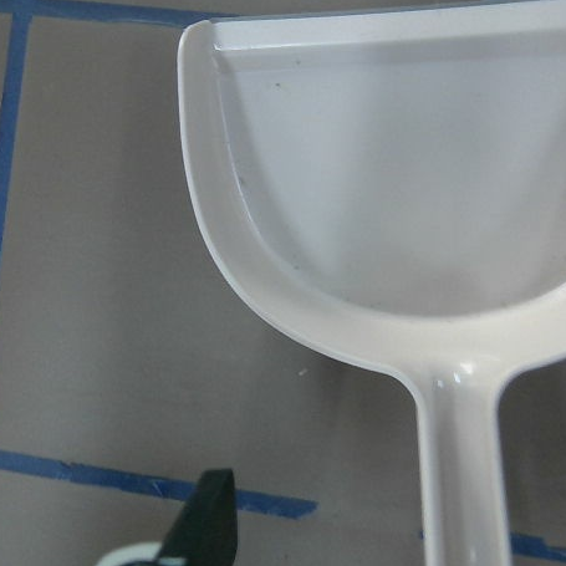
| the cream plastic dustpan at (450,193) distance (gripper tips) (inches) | 5.4 |
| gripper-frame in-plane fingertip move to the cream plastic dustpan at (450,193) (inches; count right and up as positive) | 1.1, 3.2 |
